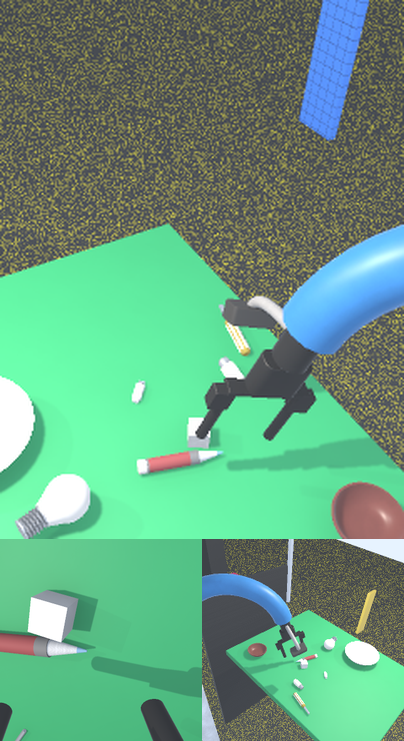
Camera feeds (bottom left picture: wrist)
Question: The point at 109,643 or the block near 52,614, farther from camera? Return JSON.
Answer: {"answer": "point at 109,643"}

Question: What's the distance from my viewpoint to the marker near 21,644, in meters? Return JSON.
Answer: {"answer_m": 0.166}

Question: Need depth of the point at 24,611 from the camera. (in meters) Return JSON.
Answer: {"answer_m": 0.171}

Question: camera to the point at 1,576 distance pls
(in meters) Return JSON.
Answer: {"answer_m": 0.162}

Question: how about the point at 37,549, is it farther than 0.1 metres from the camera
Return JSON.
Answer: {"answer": true}

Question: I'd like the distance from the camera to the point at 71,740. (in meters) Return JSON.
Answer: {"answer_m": 0.223}

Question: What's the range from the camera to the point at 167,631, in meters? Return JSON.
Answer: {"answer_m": 0.157}

